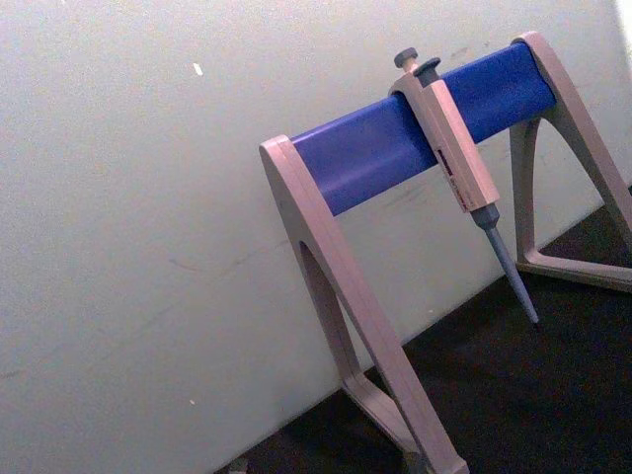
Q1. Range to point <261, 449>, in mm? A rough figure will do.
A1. 333

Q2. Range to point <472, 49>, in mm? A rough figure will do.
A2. 428

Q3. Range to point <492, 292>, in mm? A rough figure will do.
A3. 394

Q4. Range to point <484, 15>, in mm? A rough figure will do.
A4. 426

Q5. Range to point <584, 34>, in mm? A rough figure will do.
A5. 473

